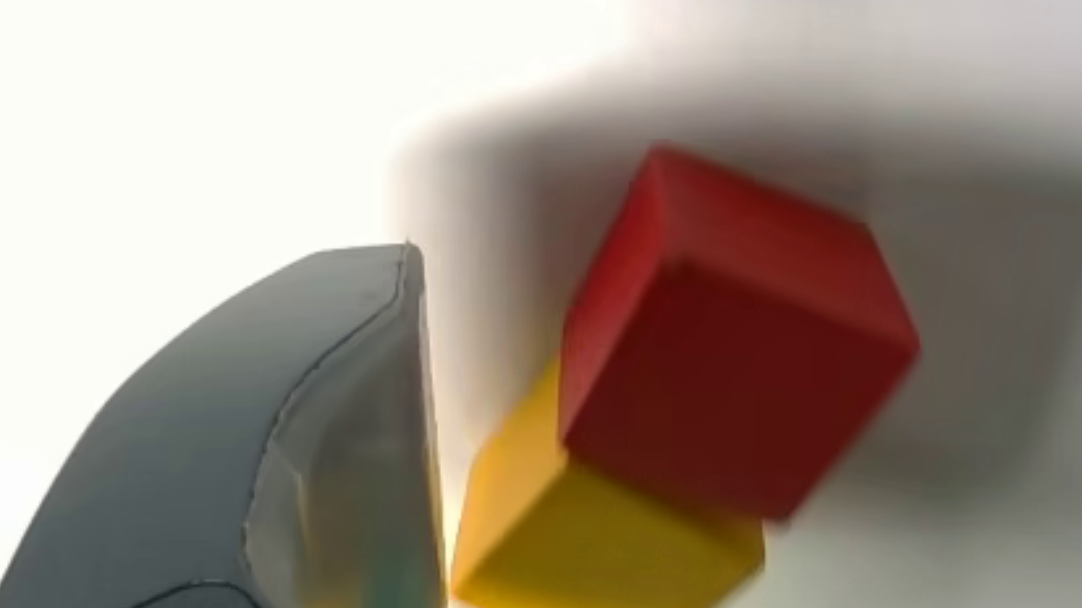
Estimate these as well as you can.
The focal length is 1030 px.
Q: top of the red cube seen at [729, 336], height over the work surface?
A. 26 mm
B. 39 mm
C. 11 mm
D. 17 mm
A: B. 39 mm
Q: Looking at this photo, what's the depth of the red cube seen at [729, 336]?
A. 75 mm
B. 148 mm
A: B. 148 mm
